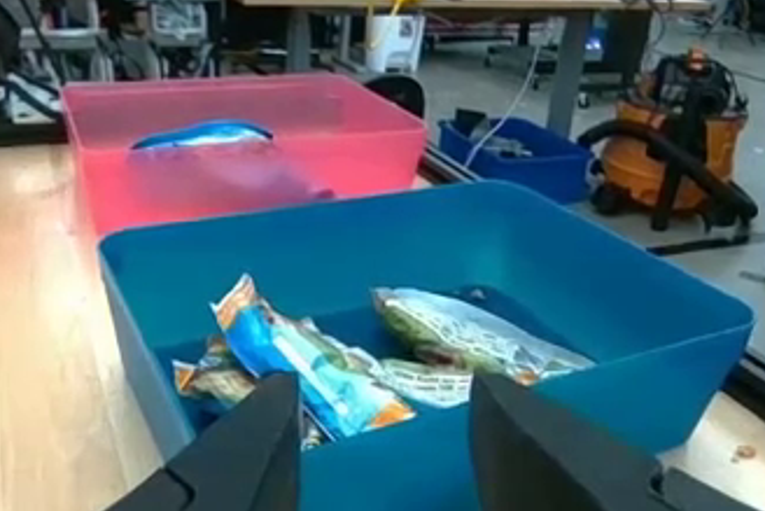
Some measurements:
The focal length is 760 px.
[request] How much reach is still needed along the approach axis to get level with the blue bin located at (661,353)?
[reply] 6.2 inches
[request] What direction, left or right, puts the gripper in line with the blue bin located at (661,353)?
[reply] right
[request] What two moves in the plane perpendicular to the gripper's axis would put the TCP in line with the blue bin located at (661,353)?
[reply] 4.7 inches right, then 2.9 inches down
